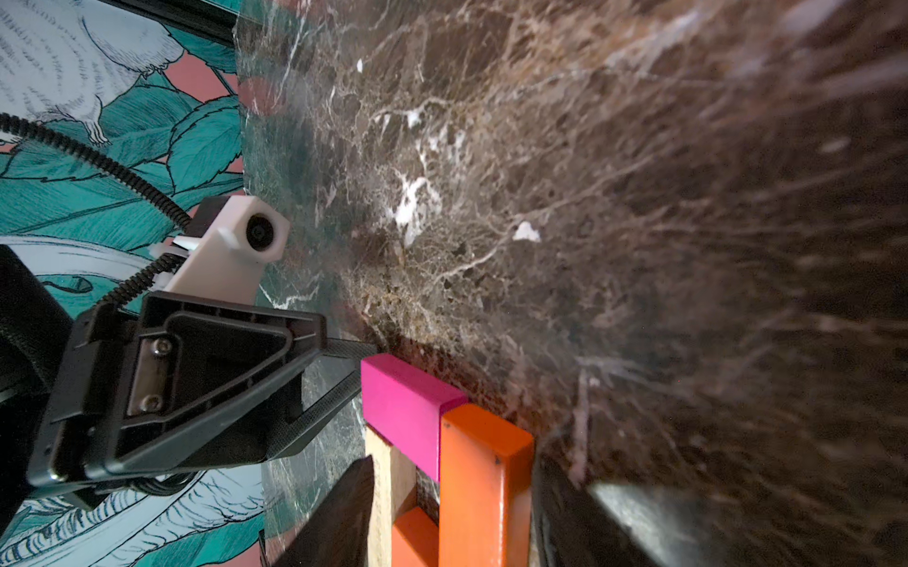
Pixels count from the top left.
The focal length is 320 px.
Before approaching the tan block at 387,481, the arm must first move 29 mm to the left and 47 mm down.
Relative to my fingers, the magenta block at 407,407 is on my left.
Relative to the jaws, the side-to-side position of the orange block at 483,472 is 10 mm to the right.
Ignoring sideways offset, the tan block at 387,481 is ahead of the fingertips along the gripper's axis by 30 mm.
